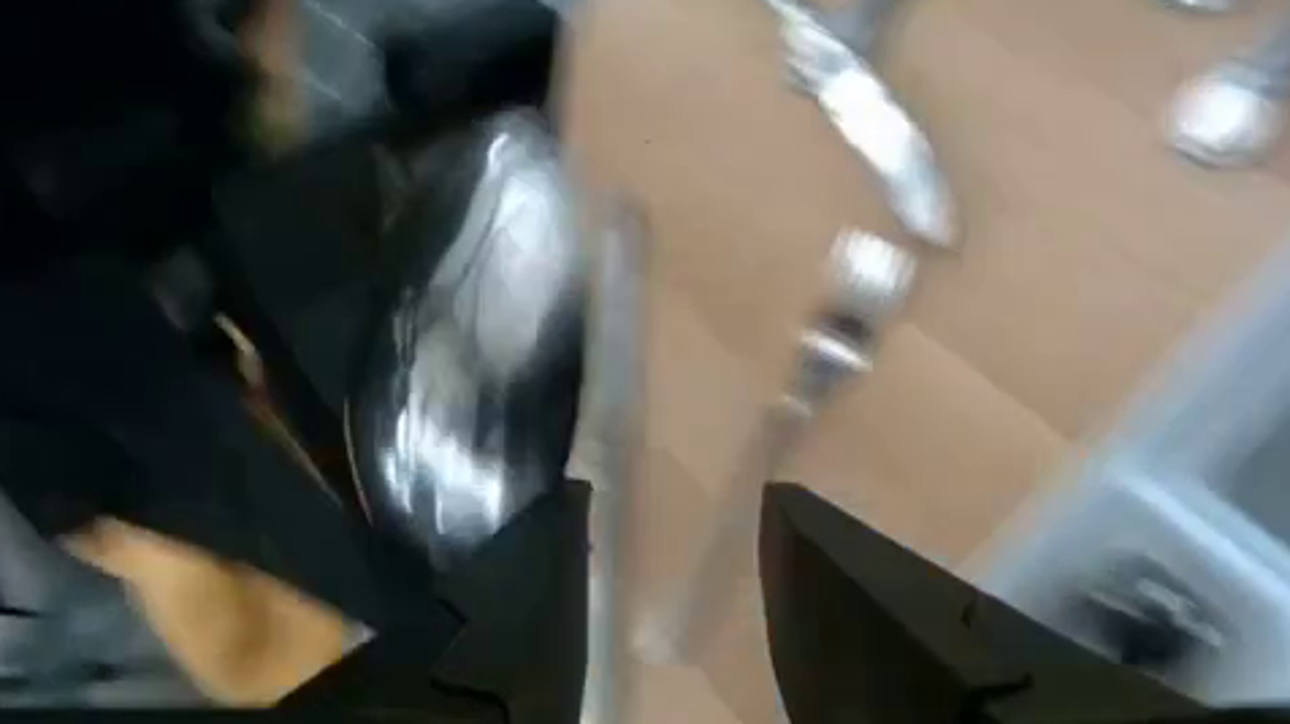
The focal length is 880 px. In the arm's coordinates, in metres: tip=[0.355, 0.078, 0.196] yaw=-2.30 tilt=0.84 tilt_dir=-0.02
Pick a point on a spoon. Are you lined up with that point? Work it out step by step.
Spoon: pixel (464, 399)
Going straight down, the gripper lands at: (1016, 555)
Gap right in the picture: about -0.034 m
Gap up in the picture: about 0.018 m
Picture right, in the arm's axes = (cos(yaw), sin(yaw)) = (cos(-2.30), sin(-2.30)) = (-0.666, -0.746)
Picture up, in the arm's axes = (-sin(yaw), cos(yaw)) = (0.746, -0.666)
Move = gap right * picture right + gap up * picture up = -0.034 * (-0.666, -0.746) + 0.018 * (0.746, -0.666) = (0.036, 0.013) m
New position = tip + move = (0.355, 0.078) + (0.036, 0.013) = (0.391, 0.091) m
Length of the move = sqrt(0.036^2 + 0.013^2) = 0.038 m
Lined up (within 0.02 m)? 0.038 >= 0.02, so no
